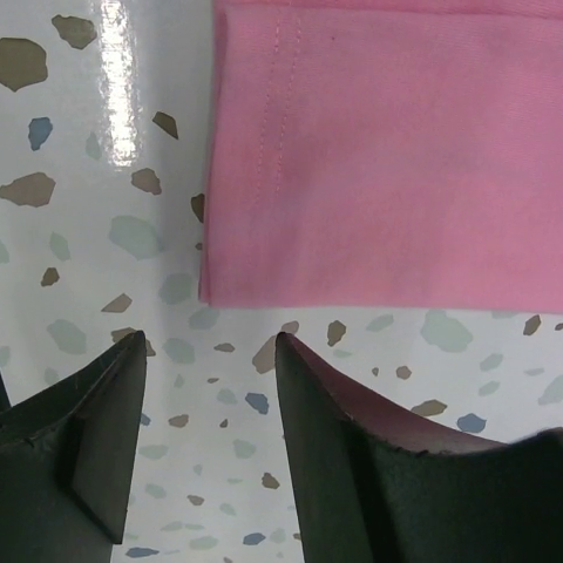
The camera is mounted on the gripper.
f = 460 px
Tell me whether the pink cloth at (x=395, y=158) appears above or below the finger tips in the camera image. above
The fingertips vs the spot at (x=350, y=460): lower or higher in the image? higher
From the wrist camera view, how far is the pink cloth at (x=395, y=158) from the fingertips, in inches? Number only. 3.4
